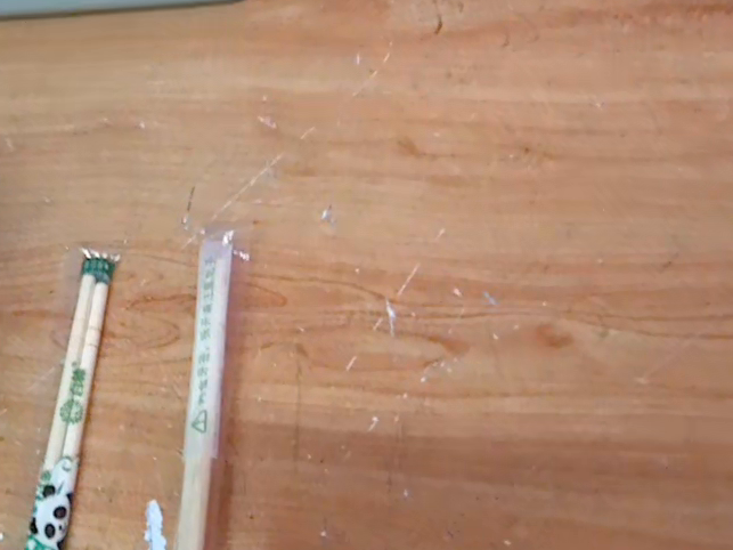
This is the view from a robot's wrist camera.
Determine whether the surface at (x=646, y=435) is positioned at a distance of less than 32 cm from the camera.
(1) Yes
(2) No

1

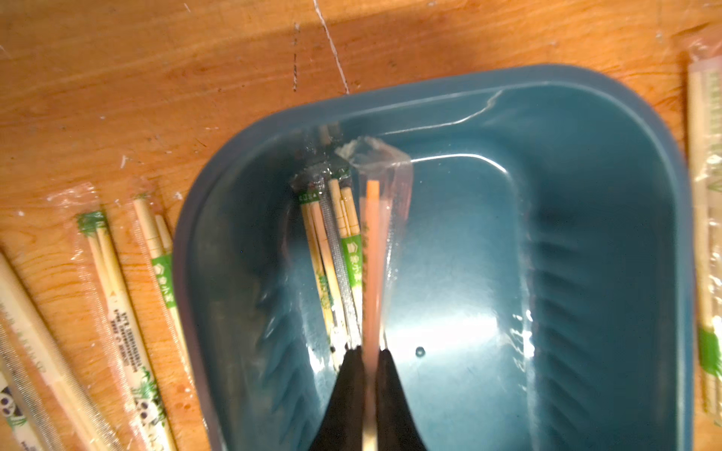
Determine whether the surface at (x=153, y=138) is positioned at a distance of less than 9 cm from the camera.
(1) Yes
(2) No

2

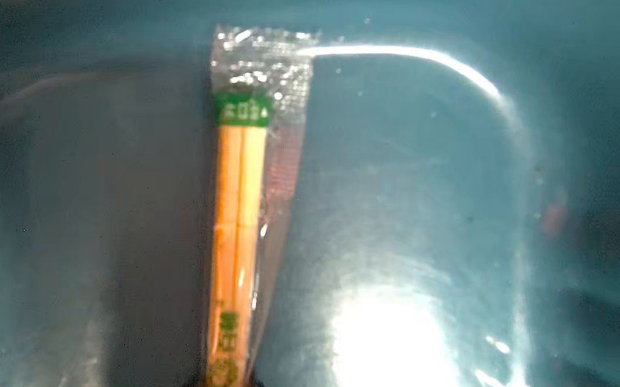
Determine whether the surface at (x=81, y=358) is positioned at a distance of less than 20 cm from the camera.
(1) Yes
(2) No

1

